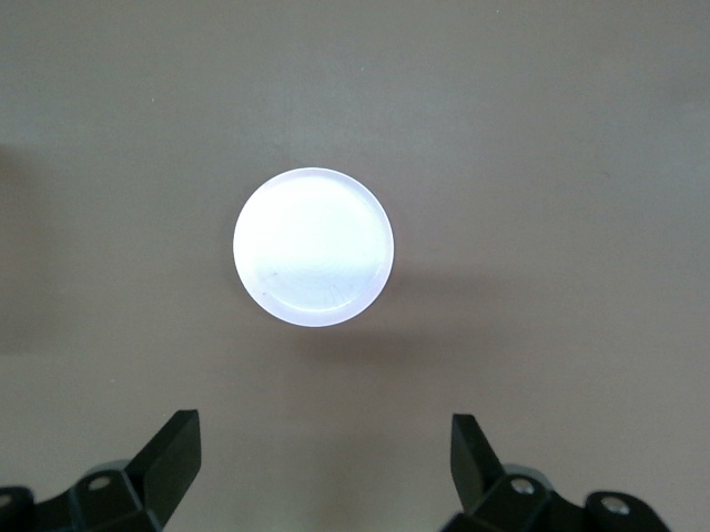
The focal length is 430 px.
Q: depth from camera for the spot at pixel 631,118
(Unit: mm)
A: 485 millimetres
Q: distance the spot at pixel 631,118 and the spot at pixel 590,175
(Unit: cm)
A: 7.7 centimetres
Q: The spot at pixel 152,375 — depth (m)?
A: 0.542 metres
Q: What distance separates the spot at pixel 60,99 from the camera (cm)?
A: 48.6 centimetres
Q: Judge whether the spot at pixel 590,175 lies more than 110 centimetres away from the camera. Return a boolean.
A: false
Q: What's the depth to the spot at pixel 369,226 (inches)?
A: 19.7 inches
